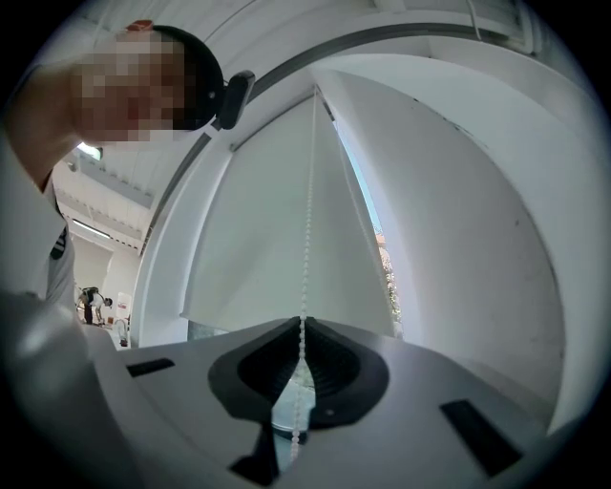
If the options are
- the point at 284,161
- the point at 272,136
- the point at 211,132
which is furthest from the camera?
the point at 211,132

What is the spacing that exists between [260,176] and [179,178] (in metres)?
1.590

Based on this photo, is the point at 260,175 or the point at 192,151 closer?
the point at 260,175

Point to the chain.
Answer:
(307, 221)

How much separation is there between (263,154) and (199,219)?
46.8 centimetres

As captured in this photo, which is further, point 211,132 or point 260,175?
point 211,132

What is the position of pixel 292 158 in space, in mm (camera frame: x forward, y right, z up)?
(428, -47, 291)

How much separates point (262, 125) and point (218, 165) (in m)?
0.410

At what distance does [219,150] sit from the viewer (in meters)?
0.830

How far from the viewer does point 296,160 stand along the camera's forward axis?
0.411 m

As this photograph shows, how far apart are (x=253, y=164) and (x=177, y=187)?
5.120 feet

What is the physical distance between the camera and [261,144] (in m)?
0.650

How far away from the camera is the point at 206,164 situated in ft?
2.410

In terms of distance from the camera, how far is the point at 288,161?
431 millimetres

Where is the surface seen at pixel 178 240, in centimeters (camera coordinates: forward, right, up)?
(54.4, -60.5, 3.1)

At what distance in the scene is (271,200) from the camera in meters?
0.394

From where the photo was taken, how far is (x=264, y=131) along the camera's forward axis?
28.78 inches

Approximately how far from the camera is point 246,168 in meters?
0.597
